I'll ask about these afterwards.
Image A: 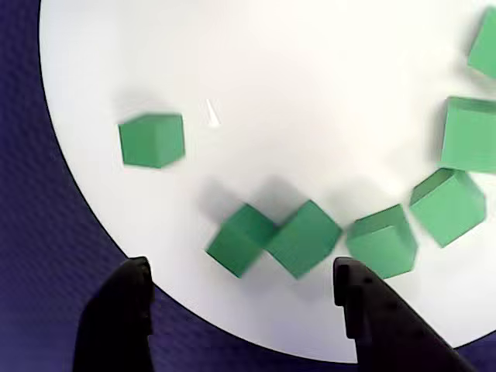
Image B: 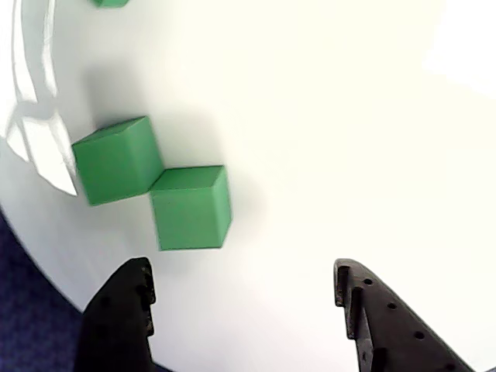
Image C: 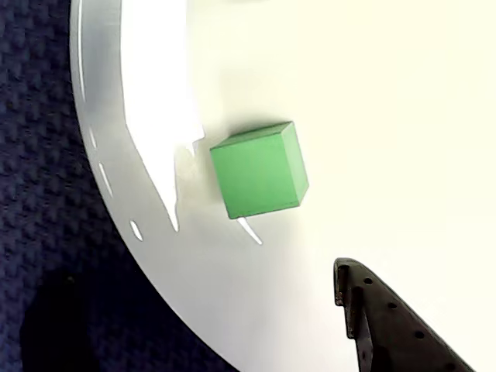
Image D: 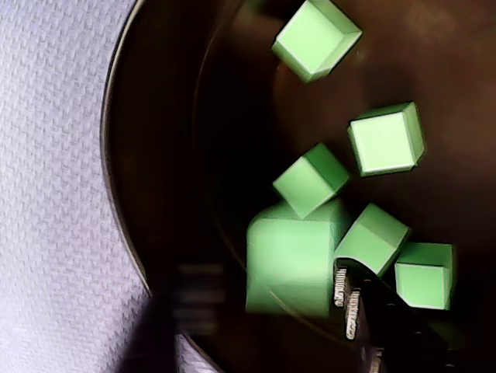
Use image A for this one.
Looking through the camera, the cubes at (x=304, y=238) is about 7 inches away.
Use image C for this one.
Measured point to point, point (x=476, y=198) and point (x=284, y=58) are 3 inches apart.
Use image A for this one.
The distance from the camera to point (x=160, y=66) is 8 inches.
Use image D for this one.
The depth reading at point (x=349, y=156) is 8 inches.
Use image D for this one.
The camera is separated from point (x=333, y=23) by 6 inches.
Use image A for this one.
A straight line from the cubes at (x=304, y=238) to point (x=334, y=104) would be 2 inches long.
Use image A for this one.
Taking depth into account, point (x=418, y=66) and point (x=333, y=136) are 2 inches apart.
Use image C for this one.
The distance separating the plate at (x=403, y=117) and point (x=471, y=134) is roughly 1 inch.
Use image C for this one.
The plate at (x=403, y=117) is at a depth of 5 inches.
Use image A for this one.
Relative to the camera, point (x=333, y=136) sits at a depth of 7 inches.
